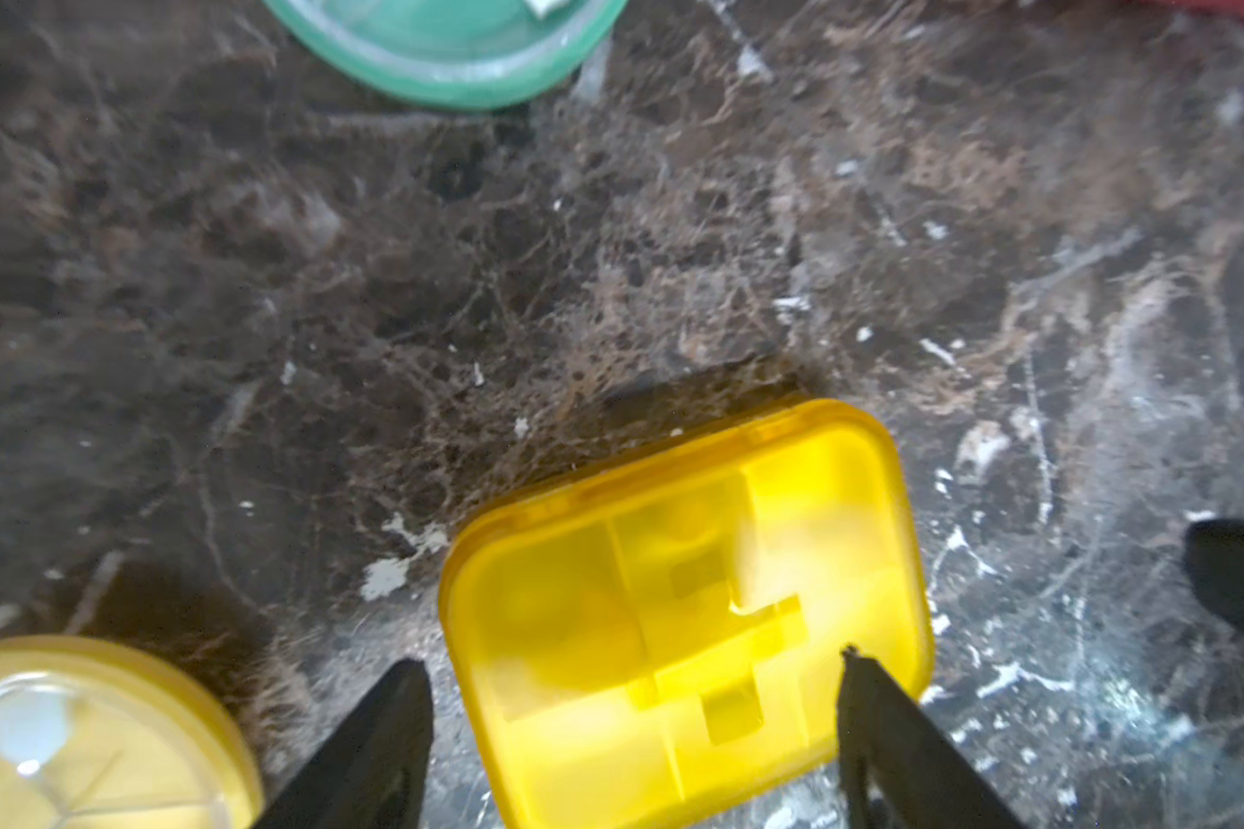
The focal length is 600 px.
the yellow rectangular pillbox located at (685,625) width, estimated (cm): 9.6
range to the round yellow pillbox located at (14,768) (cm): 11.1
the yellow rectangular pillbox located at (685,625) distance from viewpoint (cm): 12.1
